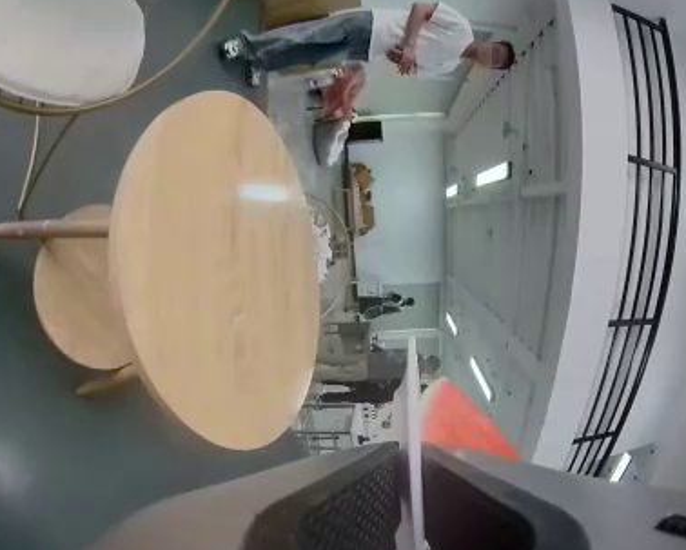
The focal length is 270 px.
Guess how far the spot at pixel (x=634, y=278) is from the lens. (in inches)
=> 64.7 inches
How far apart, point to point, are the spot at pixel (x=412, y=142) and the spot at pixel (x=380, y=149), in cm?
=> 79.3 centimeters
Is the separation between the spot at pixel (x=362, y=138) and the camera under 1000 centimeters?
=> Yes
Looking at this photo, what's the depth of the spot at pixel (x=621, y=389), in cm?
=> 182.0 centimeters
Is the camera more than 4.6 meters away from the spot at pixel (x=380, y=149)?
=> Yes
